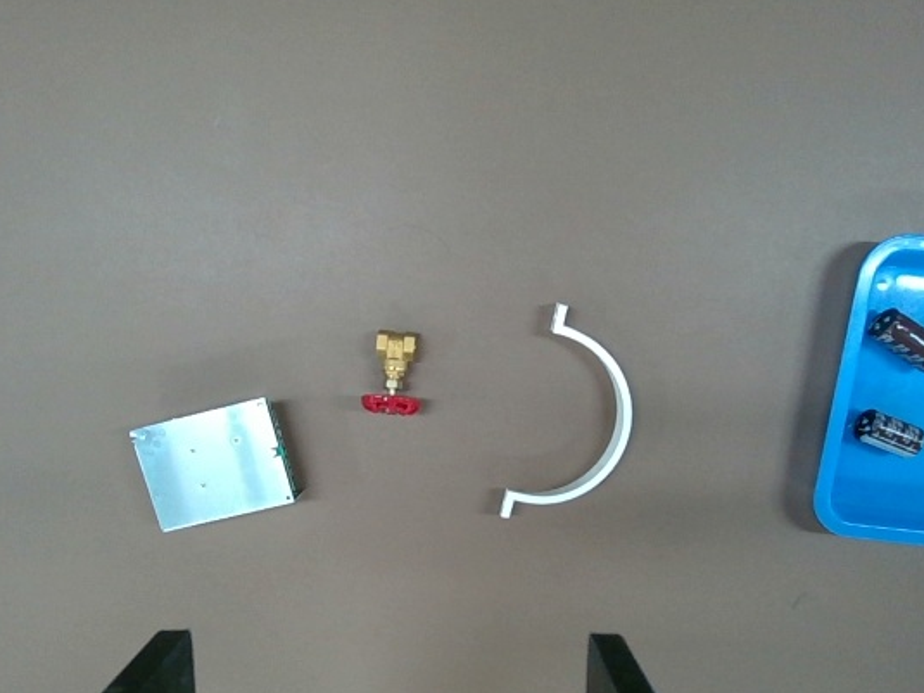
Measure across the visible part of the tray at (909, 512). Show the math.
Actual size ≈ 26.4 cm
Edge pixels: (895, 237), (895, 541)
Apparent size = 541 - 237 = 304 px
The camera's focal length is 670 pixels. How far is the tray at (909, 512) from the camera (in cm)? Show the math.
Depth = focal length · actual size / apparent size = 670 · 26.4 / 304 = 58.2 cm
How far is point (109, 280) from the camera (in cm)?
61.4
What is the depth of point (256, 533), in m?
0.648
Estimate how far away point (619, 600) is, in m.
0.644
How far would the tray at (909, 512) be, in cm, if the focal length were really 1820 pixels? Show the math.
Depth = focal length · actual size / apparent size = 1820 · 26.4 / 304 = 158.1 cm
